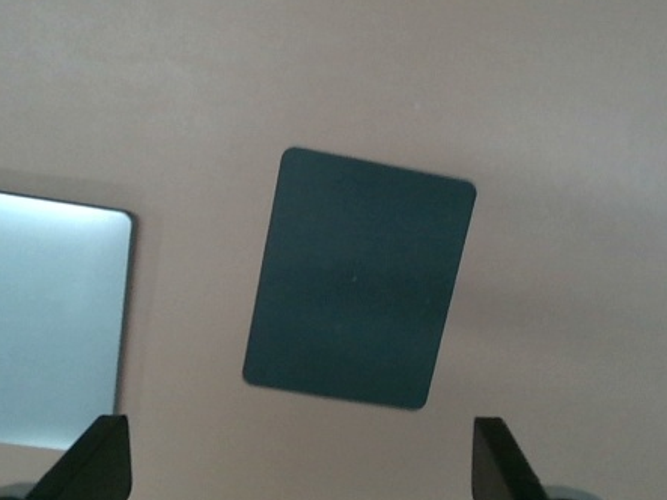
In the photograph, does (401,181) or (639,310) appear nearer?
(401,181)

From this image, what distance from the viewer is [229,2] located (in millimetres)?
444

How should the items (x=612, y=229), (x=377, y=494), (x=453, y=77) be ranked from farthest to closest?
1. (x=377, y=494)
2. (x=612, y=229)
3. (x=453, y=77)

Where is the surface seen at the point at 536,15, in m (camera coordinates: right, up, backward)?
(0.164, 0.189, -0.460)

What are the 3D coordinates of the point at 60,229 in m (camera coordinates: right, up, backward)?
(-0.217, 0.016, -0.464)

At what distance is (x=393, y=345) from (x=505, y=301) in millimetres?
105

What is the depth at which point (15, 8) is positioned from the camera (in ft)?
1.43

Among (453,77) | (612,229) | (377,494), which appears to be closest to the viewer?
(453,77)

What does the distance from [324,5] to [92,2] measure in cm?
17.7

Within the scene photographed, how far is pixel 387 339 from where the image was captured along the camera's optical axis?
0.51 metres

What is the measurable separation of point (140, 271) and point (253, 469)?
0.20 m

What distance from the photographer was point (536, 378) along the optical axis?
1.736ft

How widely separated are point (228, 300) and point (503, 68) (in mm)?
297

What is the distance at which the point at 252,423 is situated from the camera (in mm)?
521

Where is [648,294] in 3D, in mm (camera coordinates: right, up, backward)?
(281, -40, -518)

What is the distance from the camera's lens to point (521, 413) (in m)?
0.54

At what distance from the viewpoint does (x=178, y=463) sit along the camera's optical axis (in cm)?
52.5

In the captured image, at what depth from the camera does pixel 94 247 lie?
46.7 centimetres

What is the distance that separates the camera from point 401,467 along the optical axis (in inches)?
21.25

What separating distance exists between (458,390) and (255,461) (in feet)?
0.63

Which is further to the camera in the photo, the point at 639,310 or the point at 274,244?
the point at 639,310

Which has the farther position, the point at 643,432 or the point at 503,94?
the point at 643,432

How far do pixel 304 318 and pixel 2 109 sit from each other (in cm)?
29.3
